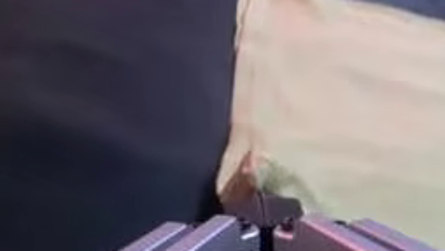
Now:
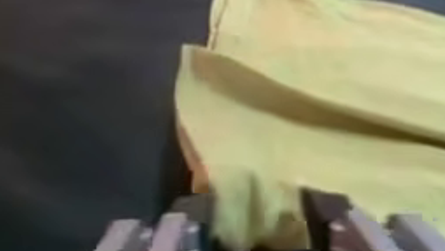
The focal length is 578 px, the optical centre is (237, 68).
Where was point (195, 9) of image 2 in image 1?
[224, 7]
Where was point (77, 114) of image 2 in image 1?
[146, 84]
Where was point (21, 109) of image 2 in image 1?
[108, 80]
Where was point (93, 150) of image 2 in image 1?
[159, 108]
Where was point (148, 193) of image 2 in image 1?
[197, 137]
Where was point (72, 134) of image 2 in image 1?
[144, 97]
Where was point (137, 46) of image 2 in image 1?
[182, 36]
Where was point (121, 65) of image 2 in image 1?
[172, 50]
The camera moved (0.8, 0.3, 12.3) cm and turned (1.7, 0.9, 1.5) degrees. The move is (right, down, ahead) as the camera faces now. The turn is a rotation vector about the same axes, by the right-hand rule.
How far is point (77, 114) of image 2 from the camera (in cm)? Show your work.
Same point in image 1: (146, 84)
Lens distortion: small
Corrected for the turn = (146, 84) rotated by (-1.7, -0.9, -1.5) degrees = (137, 104)
Shift in x = 137 − 77 = 60 px
Pixels from centre = 137 − 237 = -100 px
Depth = (focal length × move right − pixels from centre × move ahead) / shift = (578 × 0.8 − (-100) × 12.3) / 60 = (462.4 − (-1230)) / 60 = 1692.4 / 60 = 28.2 cm
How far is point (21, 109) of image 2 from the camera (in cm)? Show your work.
Same point in image 1: (108, 80)
Lens distortion: small
Corrected for the turn = (108, 80) rotated by (-1.7, -0.9, -1.5) degrees = (99, 101)
Shift in x = 99 − 21 = 78 px
Pixels from centre = 99 − 237 = -138 px
Depth = (focal length × move right − pixels from centre × move ahead) / shift = (578 × 0.8 − (-138) × 12.3) / 78 = (462.4 − (-1697.4)) / 78 = 2159.8 / 78 = 27.7 cm
